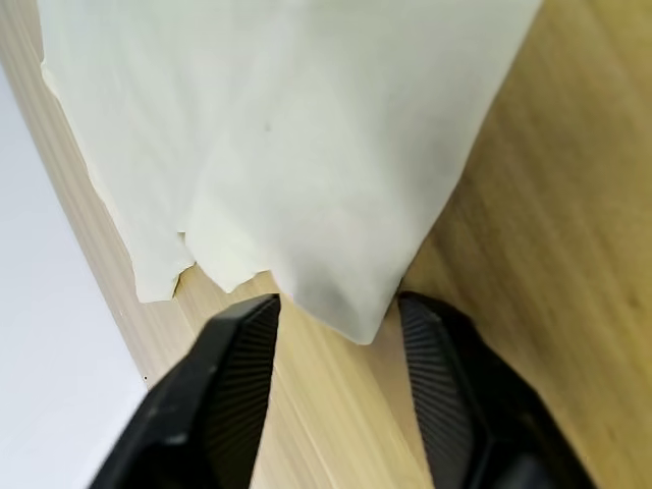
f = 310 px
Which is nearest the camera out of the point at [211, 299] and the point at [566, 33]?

The nearer one is the point at [566, 33].

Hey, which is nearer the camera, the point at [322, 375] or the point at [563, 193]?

The point at [563, 193], by the look of it.

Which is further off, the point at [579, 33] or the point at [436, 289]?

The point at [436, 289] is further.

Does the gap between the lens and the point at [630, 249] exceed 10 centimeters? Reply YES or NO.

NO

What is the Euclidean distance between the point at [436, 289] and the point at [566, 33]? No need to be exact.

roughly 6 centimeters

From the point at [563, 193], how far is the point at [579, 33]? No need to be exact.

approx 3 centimeters

